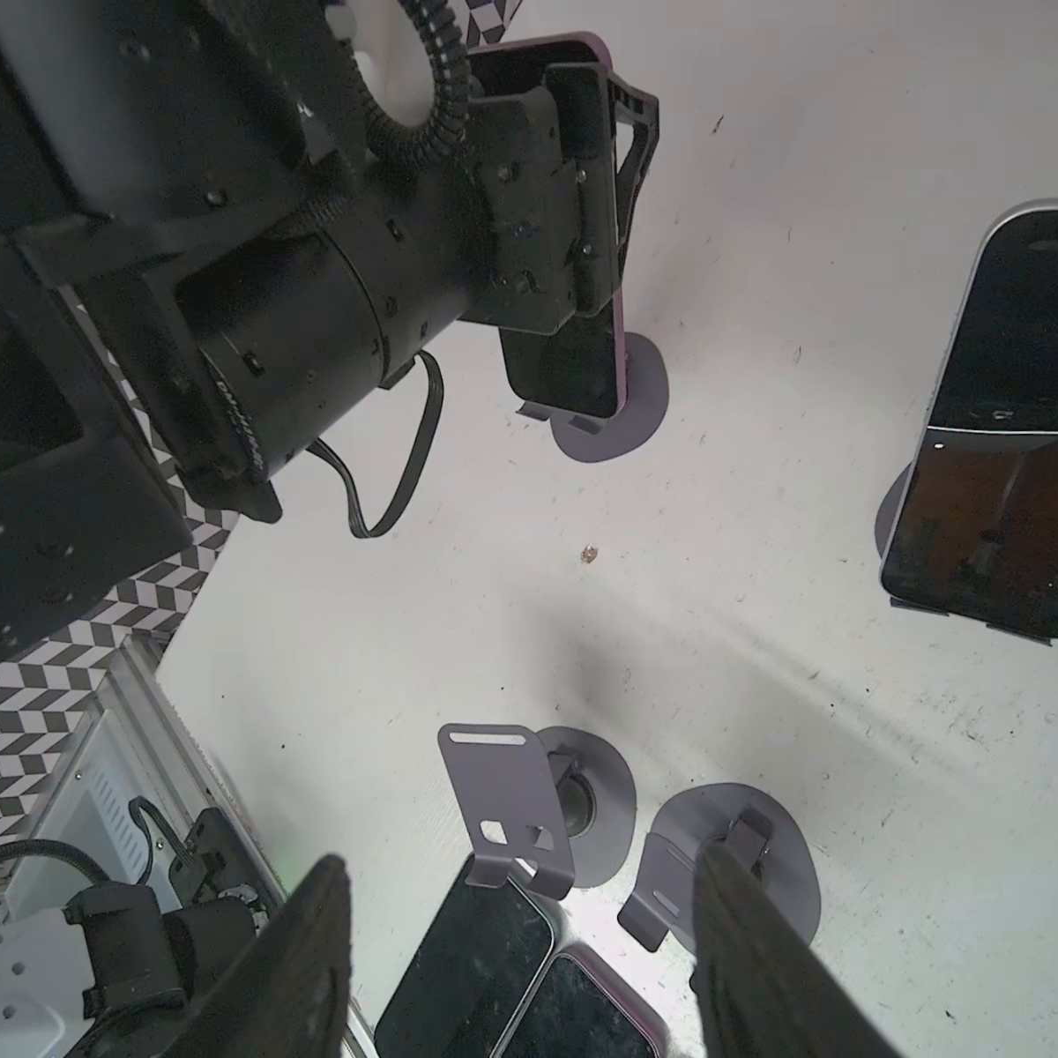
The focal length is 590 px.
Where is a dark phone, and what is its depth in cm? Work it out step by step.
Location: (484, 949)
Opposite edges: (415, 953), (518, 1008)
Apparent span = sqrt((518 - 415)^2 + (1008 - 953)^2) = 117 px
True span: about 6.8 cm
Depth = focal length * true span / apparent span = 590 * 6.8 / 117 = 34.3 cm
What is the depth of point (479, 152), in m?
0.175
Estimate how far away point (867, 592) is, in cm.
30.1
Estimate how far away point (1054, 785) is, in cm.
25.3
